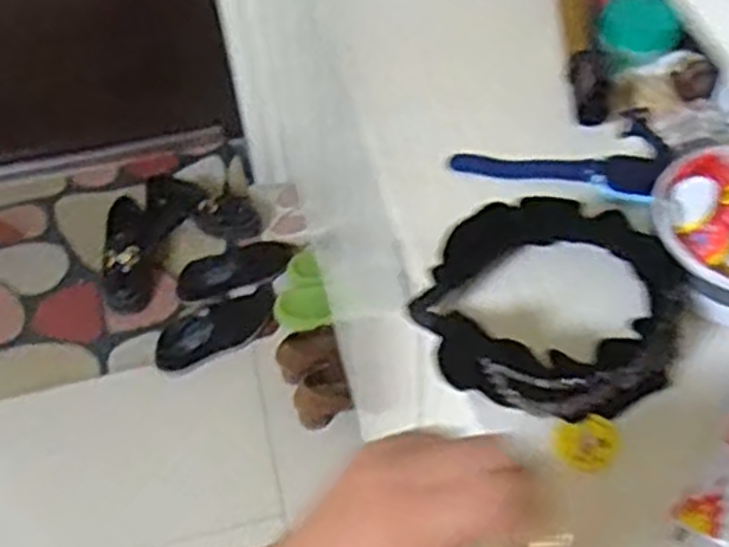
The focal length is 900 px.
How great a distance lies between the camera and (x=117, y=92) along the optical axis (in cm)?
216.0

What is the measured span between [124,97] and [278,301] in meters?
0.759

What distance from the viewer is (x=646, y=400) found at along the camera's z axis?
51.9cm

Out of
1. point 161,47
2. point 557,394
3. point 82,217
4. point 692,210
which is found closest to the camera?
point 557,394

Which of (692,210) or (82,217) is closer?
(692,210)

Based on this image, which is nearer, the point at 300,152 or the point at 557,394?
the point at 557,394

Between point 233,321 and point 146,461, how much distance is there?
302 mm

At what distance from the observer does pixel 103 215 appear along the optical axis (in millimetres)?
1916

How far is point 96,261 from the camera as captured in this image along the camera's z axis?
73.54 inches

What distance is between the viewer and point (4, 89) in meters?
2.012

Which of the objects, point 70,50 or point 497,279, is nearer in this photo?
point 497,279

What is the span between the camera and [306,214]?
1898mm

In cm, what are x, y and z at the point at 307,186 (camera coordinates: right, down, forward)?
(-12.1, -18.6, 192.3)

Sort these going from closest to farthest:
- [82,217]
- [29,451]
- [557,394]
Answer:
[557,394]
[29,451]
[82,217]

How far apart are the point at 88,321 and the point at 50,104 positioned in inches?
22.62

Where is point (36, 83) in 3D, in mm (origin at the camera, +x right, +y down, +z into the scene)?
(-736, -426, 2047)

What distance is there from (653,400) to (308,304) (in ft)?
4.054

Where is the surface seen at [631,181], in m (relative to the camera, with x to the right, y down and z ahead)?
(0.182, -0.063, 0.607)

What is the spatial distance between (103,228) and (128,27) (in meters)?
0.517

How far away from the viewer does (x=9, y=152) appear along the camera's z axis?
2049 millimetres

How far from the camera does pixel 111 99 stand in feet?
7.089

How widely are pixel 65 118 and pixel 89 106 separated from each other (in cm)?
6.2

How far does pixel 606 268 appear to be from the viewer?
55.6cm
